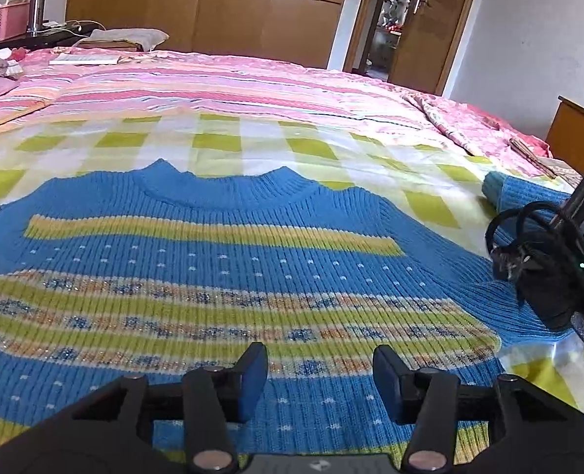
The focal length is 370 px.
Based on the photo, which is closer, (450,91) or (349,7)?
(349,7)

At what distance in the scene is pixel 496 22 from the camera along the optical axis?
222.7cm

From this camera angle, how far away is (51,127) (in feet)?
1.37

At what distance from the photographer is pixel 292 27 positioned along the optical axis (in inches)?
77.36

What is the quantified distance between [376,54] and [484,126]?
3685 millimetres

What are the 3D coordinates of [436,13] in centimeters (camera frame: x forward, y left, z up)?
(220.6, -102.6, 169.8)

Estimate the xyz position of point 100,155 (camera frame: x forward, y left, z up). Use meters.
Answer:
(0.345, 0.204, 0.089)

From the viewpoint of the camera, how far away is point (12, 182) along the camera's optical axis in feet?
0.90

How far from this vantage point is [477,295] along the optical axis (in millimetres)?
243

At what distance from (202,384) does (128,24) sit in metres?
2.34

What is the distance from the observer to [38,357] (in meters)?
0.15

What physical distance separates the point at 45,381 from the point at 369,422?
162 millimetres

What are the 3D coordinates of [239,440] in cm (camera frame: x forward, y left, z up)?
(14.0, 2.4, -8.7)

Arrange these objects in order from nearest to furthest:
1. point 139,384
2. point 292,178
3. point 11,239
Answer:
point 139,384 → point 11,239 → point 292,178

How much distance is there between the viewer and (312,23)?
6.447 ft

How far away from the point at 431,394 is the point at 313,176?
0.990ft

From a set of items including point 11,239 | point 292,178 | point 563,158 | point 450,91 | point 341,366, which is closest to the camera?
point 341,366

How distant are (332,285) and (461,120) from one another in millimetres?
942

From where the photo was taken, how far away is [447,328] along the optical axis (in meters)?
0.22

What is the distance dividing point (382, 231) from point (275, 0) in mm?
2098

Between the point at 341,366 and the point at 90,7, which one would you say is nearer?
the point at 341,366

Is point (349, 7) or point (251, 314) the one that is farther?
point (349, 7)

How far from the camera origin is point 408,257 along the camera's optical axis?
269 millimetres
